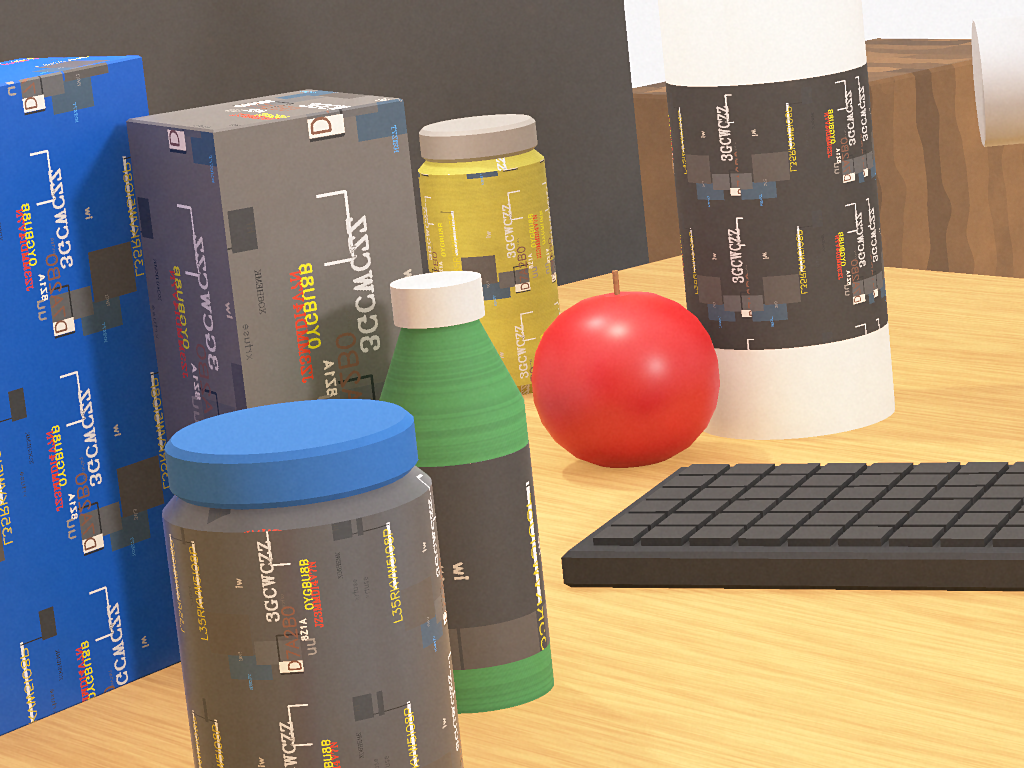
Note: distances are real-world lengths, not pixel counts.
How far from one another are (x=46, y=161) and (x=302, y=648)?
0.969 ft

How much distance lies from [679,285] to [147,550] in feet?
2.31

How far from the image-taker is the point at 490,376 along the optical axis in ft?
3.46

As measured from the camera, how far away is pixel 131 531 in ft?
3.73

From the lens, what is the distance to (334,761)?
0.87 metres

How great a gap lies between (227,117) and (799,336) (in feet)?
1.25

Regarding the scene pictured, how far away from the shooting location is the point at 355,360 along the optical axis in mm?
1095

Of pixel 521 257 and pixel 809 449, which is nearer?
pixel 809 449

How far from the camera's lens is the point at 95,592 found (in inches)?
44.31

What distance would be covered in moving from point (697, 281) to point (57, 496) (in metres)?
0.40

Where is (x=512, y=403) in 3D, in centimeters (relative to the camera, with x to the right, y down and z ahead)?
(0.0, 0.6, 105.7)

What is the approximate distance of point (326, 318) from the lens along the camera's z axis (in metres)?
1.09

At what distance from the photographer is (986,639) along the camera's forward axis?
108.6 centimetres

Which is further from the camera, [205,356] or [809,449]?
[809,449]

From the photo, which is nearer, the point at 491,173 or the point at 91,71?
the point at 91,71

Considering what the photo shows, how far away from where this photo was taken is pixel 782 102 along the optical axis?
1.38 meters

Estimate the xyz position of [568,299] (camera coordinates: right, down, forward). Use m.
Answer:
(0.031, -0.047, 1.795)
